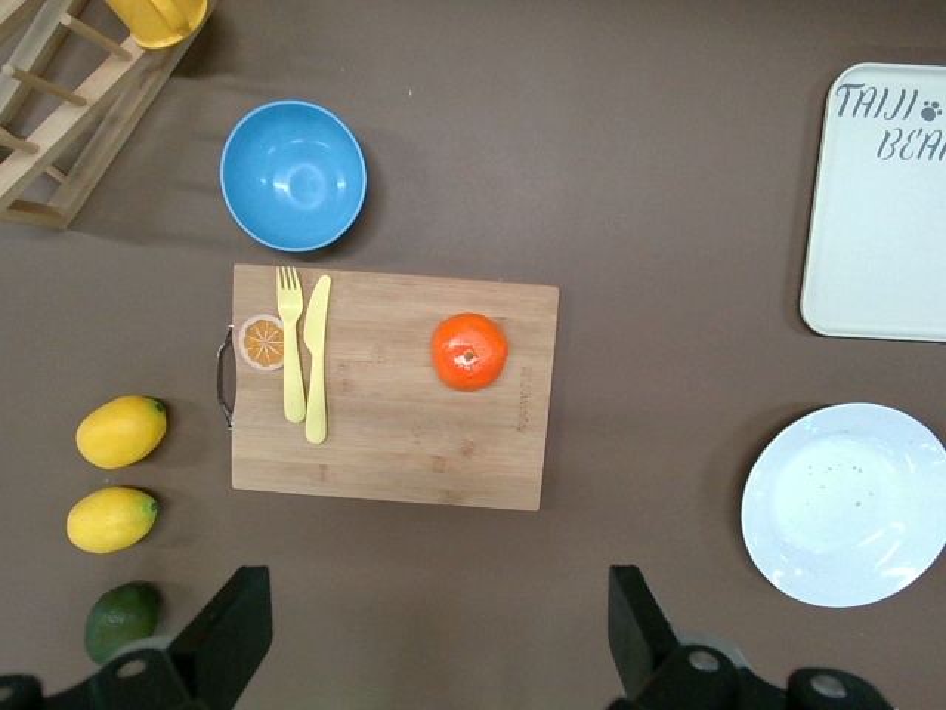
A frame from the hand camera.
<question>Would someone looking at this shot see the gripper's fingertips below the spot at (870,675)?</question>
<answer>No.</answer>
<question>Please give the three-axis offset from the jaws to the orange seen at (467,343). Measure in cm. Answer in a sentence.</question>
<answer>Your fingertips get to the orange seen at (467,343) if you move the hand 0.0 centimeters right, 4.6 centimeters up and 37.4 centimeters forward.</answer>
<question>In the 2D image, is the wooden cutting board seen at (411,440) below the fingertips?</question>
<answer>No.</answer>
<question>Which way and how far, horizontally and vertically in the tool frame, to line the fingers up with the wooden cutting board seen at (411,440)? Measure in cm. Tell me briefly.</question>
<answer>The gripper should go 6.0 centimeters left and 5.9 centimeters down.</answer>
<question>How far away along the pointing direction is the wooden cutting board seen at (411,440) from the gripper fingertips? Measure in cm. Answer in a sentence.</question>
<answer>Along the tool axis, the wooden cutting board seen at (411,440) sits beyond the tool tip by 43.4 centimeters.</answer>
